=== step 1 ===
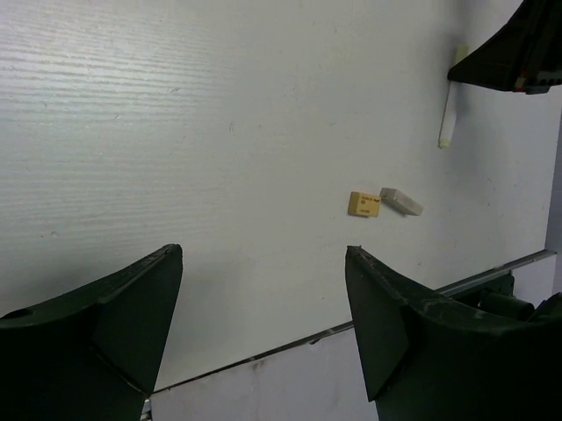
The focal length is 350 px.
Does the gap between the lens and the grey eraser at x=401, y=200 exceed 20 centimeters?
yep

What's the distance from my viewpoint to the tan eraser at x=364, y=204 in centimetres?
34.6 centimeters

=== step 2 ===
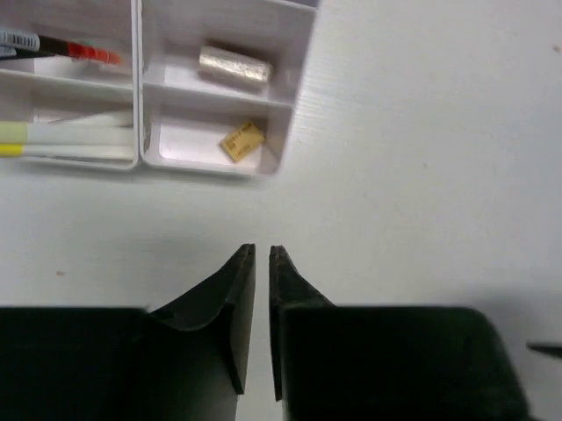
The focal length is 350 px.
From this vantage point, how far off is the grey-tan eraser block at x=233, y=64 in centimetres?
26.2 centimeters

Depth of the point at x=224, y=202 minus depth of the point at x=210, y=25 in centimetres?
7.8 centimeters

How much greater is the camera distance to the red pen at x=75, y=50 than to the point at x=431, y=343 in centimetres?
18.8 centimeters

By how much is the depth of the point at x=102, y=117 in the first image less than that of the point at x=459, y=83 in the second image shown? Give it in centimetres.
11.7 centimeters

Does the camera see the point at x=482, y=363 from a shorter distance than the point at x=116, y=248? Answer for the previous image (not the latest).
yep

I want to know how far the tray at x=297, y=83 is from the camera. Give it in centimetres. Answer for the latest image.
21.8 centimeters

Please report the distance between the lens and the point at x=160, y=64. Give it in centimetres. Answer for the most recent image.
25.2 centimeters

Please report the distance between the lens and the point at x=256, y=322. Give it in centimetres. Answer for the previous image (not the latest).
31.0 centimeters

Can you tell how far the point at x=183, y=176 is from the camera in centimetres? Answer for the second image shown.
30.0 centimeters

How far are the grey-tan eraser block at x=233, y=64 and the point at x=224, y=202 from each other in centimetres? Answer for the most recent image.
11.5 centimeters

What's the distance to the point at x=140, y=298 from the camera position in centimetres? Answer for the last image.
31.1 centimeters

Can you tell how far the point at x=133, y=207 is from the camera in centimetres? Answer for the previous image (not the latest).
23.9 centimeters

